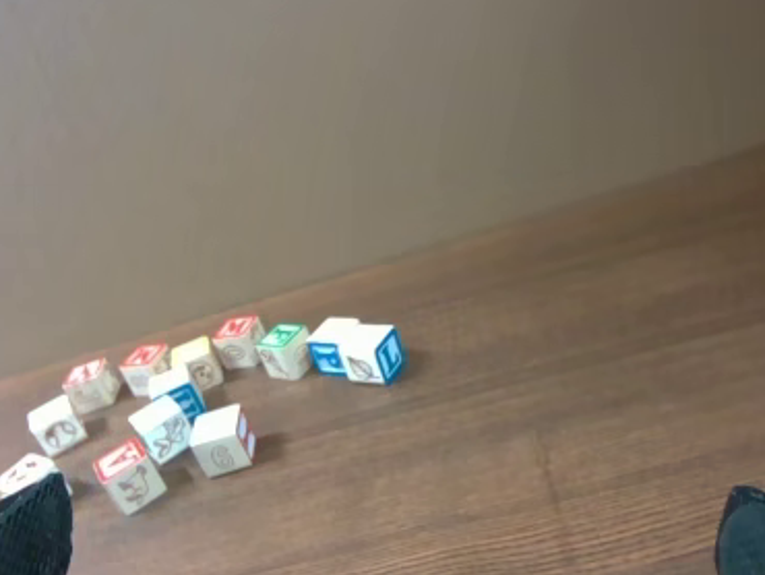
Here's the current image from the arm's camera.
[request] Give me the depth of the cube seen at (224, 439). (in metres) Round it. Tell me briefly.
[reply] 0.41 m, roughly.
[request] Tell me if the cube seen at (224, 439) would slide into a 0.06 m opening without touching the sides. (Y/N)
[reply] Y
